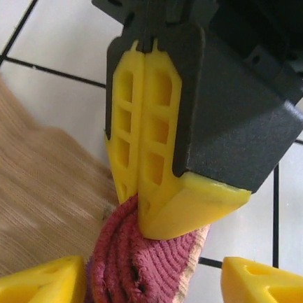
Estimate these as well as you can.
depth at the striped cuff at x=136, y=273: 9 centimetres
